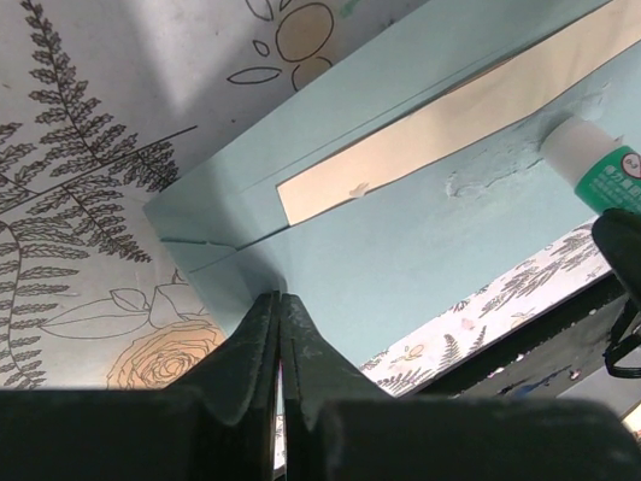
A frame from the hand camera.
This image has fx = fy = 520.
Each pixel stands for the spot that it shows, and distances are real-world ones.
Q: So how far is the spot at (312, 64) from the spot at (310, 124)? Tell me briefly.
A: That's roughly 0.014 m.
Q: What is the depth value of the spot at (283, 213)? Tell me briefly.
A: 0.129 m or so.
Q: Does the gap between the lens and the spot at (19, 308) exceed 0.2 m?
A: no
Q: farther from camera: the spot at (312, 64) than the spot at (603, 443)?
A: yes
Q: Please determine how far apart the spot at (283, 213) and the spot at (19, 308) are. Tell me briefly.
A: Approximately 0.063 m.
Q: Measure the spot at (62, 303) to the spot at (603, 443), straight line. Tell me briefly.
A: My estimate is 0.109 m.
Q: How far away from the viewer does the spot at (62, 303) sit? Tell me briefly.
A: Approximately 0.112 m.
Q: Next: the spot at (603, 121) or the spot at (310, 124), which is closer to the camera? Tell me briefly.
A: The spot at (310, 124) is the nearer one.
